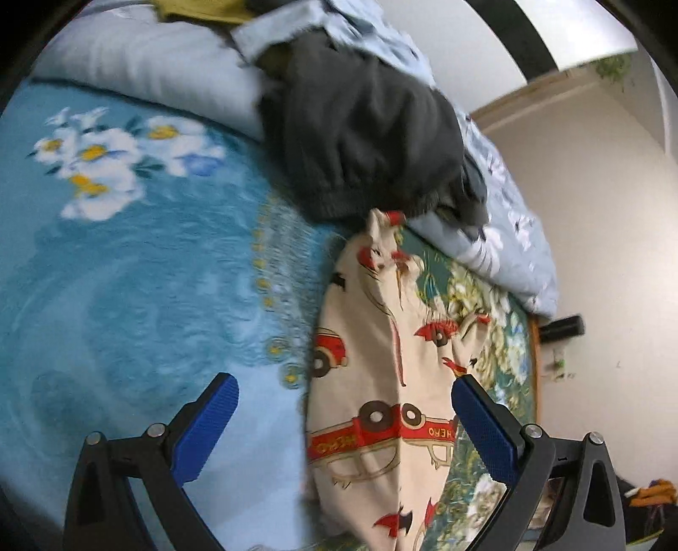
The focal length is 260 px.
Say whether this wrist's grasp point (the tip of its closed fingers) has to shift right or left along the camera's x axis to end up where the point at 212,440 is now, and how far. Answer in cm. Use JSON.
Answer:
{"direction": "left", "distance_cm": 4.9}

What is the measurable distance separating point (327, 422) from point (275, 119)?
0.271 metres

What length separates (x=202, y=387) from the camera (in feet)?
0.511

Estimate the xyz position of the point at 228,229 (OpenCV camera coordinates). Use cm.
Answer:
(-9.5, -5.5, 19.8)

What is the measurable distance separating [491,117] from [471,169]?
3189 mm

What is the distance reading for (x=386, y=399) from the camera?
7.08 inches

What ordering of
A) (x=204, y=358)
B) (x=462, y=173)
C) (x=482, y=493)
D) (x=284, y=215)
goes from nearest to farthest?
(x=204, y=358), (x=284, y=215), (x=462, y=173), (x=482, y=493)

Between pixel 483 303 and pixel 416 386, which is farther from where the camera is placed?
pixel 483 303

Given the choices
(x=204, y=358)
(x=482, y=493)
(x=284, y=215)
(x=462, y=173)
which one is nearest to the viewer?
(x=204, y=358)

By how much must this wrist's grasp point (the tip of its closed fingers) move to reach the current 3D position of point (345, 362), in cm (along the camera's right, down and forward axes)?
(0.3, 1.7, 6.9)

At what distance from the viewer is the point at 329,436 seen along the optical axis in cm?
18.0

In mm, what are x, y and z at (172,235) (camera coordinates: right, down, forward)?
(-131, -47, 168)

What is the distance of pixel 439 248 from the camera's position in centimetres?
39.0

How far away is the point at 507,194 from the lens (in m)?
0.727

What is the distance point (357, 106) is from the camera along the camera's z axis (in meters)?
0.191

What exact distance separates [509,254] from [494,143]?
2795 mm

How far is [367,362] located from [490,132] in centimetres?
339.6

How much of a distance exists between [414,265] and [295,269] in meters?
0.127

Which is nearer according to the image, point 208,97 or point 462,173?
point 208,97

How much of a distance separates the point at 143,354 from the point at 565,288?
234.1 cm

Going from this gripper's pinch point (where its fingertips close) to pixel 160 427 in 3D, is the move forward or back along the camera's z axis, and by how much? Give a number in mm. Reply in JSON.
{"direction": "back", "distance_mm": 68}

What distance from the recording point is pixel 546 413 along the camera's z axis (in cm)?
127.0

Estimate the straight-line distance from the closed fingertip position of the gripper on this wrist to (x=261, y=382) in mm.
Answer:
87

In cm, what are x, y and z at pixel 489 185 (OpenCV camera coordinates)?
(41.3, -30.9, 60.0)

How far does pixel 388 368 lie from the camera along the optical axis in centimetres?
18.8

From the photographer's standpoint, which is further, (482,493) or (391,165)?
(482,493)

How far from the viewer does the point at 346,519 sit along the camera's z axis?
0.144m
